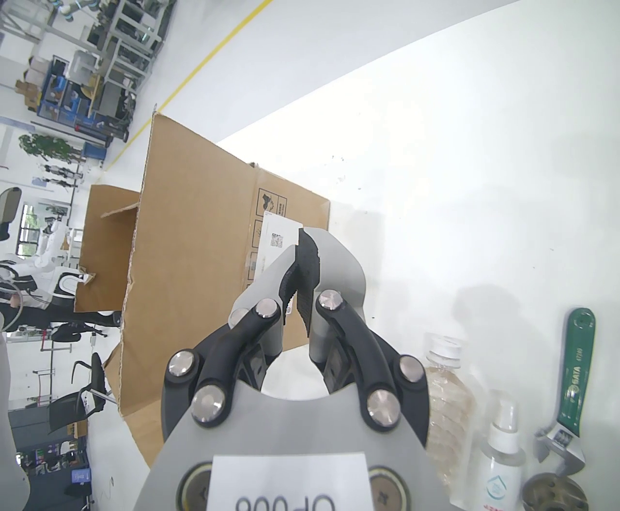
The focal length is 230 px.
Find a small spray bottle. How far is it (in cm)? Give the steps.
Location: (503, 455)
Opposite edges: (481, 451), (525, 458)
Size in pixels = √((525 - 481)² + (458 - 451)²) = 45 px
True size ≈ 3.8 cm
Depth = focal length × true size / size in pixels = 230 × 3.8 / 45 = 19.4 cm
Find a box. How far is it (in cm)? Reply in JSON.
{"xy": [193, 232], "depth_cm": 20.2}
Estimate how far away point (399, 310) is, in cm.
29.7
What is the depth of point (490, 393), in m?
0.223
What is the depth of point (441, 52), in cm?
29.4
